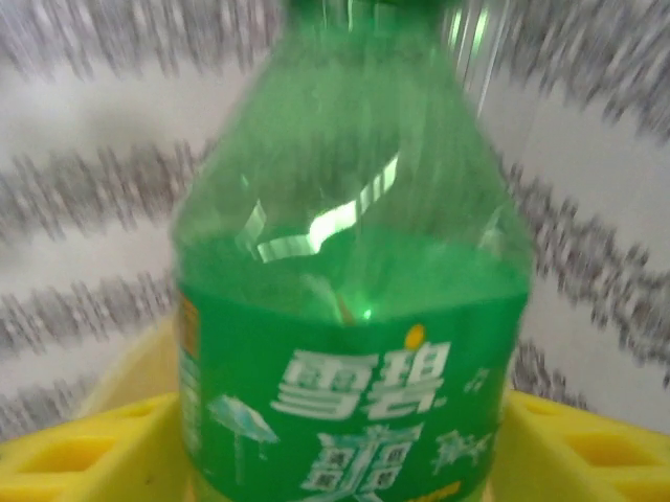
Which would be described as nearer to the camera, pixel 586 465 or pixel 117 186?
pixel 586 465

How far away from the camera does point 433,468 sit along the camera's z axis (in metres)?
0.066

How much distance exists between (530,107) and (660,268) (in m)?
0.153

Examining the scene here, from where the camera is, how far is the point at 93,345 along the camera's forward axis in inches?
17.66

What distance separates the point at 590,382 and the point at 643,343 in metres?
0.061

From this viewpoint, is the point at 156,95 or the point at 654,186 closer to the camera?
the point at 654,186

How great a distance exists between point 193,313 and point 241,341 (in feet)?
0.037

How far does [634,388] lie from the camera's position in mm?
282

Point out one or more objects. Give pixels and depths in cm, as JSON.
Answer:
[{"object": "green plastic bottle", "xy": [351, 314], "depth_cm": 5.9}]

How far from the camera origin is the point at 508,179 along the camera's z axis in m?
0.362

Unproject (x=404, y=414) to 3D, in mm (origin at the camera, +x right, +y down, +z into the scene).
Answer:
(10, 24, 62)

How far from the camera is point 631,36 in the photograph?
9.63 inches

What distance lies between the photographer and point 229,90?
1.111ft

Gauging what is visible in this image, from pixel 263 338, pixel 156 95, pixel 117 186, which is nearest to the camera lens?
pixel 263 338

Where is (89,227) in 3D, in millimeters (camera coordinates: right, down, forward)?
(-222, -25, 369)

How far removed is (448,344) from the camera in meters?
0.061

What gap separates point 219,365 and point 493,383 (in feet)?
0.149

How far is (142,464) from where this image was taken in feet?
0.234
